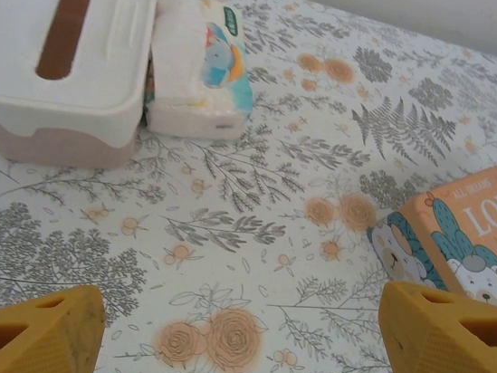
Q: How far does the white tissue box near (49, 52) lie from the point of view of this shot?
A: Looks like 25.5 centimeters.
Q: Where does the white tissue box near (49, 52) sit laterally compared with the fingertips?
A: Probably 13.7 centimeters left.
Q: From the fingertips, how far forward (along the gripper axis) is the tissue pack?
A: Approximately 24.3 centimeters.
Q: whats the distance to the love box near (478, 227) from the gripper fingers
A: About 28.3 centimeters straight-line.
Q: What left/right and up/down correction puts the tissue pack dead ahead of the jaws?
A: Needs 3.6 centimeters left and 1.7 centimeters up to point at the tissue pack.
